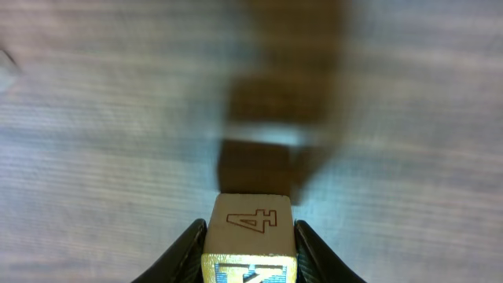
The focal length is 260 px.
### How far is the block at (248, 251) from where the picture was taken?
about 0.077m

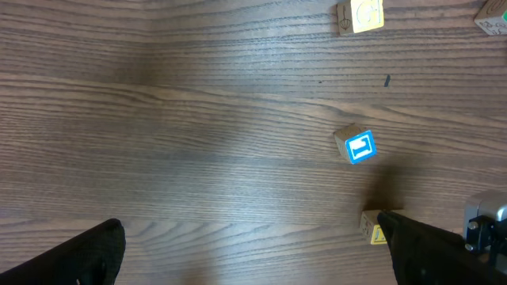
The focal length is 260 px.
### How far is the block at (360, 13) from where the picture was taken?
about 0.232m

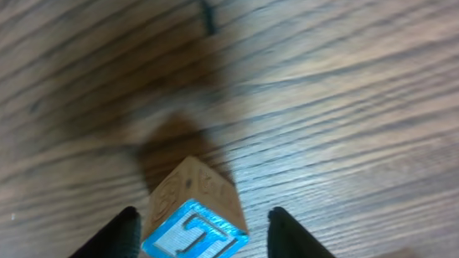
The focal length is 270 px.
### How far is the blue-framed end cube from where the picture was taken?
about 0.098m

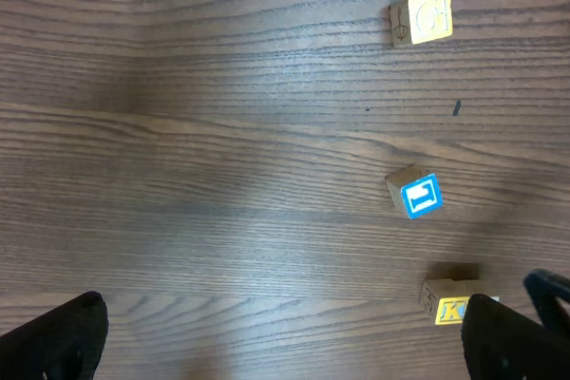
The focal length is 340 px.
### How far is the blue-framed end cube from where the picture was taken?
about 0.275m

